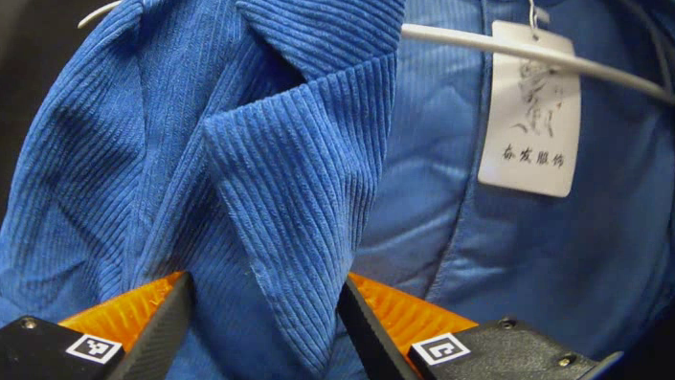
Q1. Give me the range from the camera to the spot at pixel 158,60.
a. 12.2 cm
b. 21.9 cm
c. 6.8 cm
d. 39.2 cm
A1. a.

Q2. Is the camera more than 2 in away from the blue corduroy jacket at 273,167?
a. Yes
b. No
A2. a.

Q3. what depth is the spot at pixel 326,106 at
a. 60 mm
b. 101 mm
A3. b.

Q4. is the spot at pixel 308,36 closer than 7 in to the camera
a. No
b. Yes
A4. b.

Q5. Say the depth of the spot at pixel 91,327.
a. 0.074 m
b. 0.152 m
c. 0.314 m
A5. a.

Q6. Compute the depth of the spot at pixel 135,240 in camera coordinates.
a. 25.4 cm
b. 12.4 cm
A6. b.

